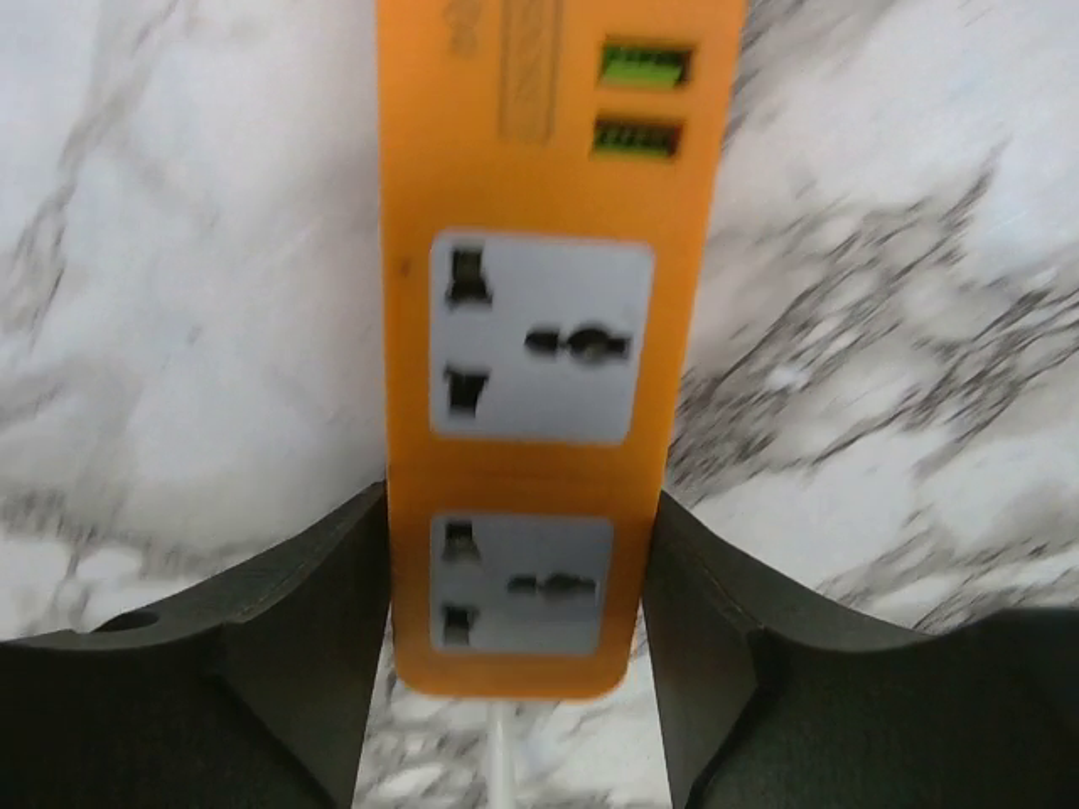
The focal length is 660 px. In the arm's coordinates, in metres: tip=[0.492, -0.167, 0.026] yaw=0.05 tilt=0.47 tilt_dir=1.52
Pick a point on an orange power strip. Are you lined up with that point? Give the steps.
Orange power strip: pixel (552, 127)
Going straight down, the gripper lands at: (515, 496)
Gap right in the image: about 0.006 m
Gap up in the image: about 0.077 m
Image right, in the arm's axes = (cos(yaw), sin(yaw)) = (cos(0.05), sin(0.05)) = (0.999, 0.050)
Image up, in the arm's axes = (-sin(yaw), cos(yaw)) = (-0.050, 0.999)
Move = gap right * image right + gap up * image up = 0.006 * (0.999, 0.050) + 0.077 * (-0.050, 0.999) = (0.002, 0.077) m
New position = tip + move = (0.492, -0.167) + (0.002, 0.077) = (0.494, -0.090) m
Length of the move = sqrt(0.002^2 + 0.077^2) = 0.077 m
Lined up (within 0.02 m)? 0.077 >= 0.02, so no
